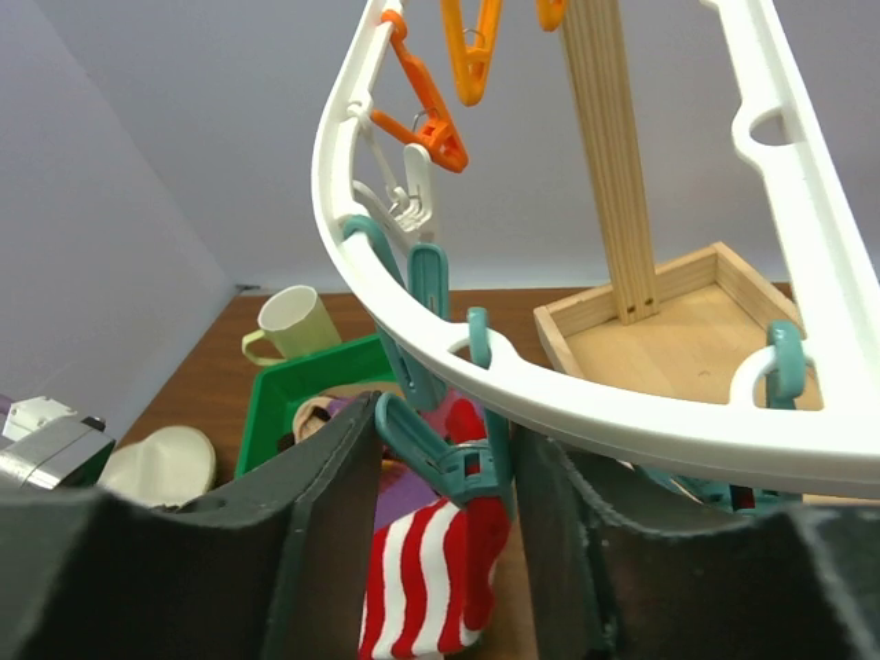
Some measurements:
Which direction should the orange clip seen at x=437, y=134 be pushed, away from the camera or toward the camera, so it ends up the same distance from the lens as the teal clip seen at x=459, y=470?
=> toward the camera
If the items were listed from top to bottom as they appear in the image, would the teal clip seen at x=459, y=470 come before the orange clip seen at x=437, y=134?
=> no
